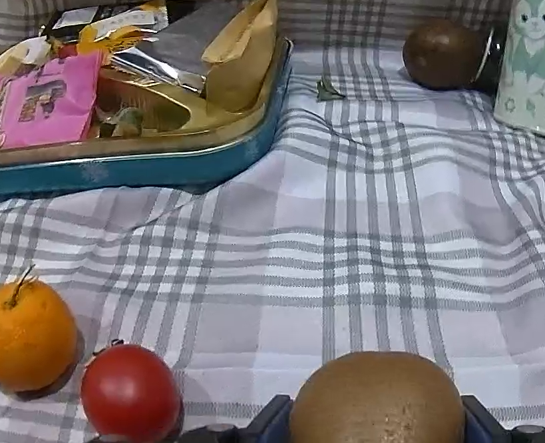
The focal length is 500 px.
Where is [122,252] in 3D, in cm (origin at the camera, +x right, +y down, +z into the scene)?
(-7.2, 1.3, 23.0)

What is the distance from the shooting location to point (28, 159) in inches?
10.11

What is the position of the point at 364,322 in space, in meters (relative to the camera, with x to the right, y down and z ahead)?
(0.036, 0.040, 0.191)

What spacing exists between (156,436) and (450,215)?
0.557ft

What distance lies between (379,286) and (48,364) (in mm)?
136

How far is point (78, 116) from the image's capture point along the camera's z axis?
0.893ft

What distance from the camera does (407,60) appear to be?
1.188 ft

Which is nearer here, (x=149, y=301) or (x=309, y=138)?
(x=149, y=301)

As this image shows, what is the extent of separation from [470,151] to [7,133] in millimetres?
275

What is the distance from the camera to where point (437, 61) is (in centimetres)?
34.6

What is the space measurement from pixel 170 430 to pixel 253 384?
3.6 centimetres

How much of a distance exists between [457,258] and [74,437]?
17.8cm

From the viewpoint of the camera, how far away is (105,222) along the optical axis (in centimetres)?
24.4

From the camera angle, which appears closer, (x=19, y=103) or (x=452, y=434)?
(x=452, y=434)

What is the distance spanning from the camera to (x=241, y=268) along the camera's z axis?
8.60 inches

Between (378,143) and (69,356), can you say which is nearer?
(69,356)

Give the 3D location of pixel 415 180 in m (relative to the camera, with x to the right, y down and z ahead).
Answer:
(0.075, -0.022, 0.257)

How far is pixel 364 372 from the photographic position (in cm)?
11.5

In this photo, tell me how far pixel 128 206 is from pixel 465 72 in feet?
0.853

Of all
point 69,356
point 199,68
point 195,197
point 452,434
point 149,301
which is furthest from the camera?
point 199,68

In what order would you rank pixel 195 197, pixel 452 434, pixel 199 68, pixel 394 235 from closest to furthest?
pixel 452 434
pixel 394 235
pixel 195 197
pixel 199 68

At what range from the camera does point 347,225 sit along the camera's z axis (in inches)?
9.34

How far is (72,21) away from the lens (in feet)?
1.289
